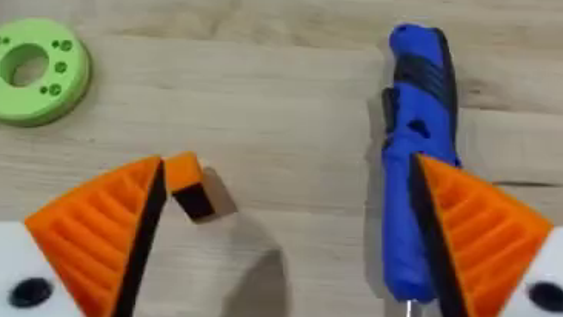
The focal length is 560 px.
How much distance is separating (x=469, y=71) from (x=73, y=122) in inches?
12.43

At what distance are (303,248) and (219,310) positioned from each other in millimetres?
72

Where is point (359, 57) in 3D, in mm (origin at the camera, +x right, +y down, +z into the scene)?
(63, -82, 453)

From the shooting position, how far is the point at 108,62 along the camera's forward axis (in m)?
0.453

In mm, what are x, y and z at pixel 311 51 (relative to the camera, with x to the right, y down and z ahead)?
(24, -87, 455)

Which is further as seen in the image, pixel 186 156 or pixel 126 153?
pixel 126 153

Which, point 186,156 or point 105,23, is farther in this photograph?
point 105,23

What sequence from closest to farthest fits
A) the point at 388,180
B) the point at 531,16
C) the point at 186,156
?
the point at 186,156 < the point at 388,180 < the point at 531,16

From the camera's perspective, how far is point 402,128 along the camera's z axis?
0.395 meters

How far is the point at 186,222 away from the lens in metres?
0.412

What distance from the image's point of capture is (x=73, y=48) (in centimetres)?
43.4

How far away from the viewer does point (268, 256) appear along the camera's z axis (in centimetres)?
40.4

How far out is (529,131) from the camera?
431 mm

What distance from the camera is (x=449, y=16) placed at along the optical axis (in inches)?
18.25

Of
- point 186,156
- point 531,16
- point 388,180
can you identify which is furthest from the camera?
point 531,16

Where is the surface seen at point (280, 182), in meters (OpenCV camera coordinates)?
(-0.001, 0.018, 0.421)

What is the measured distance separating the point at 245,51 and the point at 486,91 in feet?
0.638

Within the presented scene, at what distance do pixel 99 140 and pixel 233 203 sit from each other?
0.116 metres

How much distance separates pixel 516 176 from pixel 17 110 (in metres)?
0.375

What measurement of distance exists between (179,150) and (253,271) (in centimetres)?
10.8

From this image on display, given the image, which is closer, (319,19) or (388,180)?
(388,180)

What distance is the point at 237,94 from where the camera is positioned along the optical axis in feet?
1.455

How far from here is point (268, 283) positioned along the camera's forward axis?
39.8 cm
